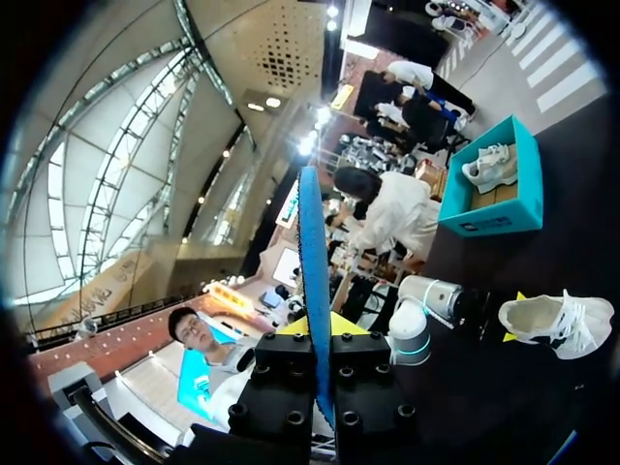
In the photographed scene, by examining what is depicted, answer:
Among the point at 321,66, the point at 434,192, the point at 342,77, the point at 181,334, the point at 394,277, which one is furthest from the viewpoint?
the point at 342,77

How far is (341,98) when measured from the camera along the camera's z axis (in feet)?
16.766

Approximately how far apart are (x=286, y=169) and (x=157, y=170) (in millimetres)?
4264

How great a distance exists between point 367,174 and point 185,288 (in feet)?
20.373

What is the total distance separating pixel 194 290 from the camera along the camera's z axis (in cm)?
537.9

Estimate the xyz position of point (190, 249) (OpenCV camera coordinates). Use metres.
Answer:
(-3.956, 0.330, 5.129)

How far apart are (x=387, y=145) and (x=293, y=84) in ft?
11.269

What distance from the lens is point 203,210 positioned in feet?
17.159

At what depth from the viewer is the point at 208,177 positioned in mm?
5024

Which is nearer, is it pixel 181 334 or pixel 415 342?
pixel 415 342

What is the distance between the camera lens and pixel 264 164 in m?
6.258

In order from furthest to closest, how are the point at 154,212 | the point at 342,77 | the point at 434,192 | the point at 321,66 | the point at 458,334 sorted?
the point at 342,77, the point at 321,66, the point at 154,212, the point at 434,192, the point at 458,334

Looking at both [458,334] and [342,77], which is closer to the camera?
[458,334]

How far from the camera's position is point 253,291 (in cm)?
614.1

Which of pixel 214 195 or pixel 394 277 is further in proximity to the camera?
pixel 214 195

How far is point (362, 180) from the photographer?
1113 millimetres

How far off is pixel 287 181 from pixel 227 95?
143.03 inches

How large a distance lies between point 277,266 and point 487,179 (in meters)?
6.600

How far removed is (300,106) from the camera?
5299 millimetres

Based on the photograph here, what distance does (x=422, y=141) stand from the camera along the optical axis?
2.113 metres

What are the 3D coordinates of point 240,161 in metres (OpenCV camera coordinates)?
(-2.660, -2.469, 5.839)

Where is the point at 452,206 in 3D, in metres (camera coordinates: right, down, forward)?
(0.480, -0.117, 0.645)

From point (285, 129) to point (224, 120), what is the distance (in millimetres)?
2011
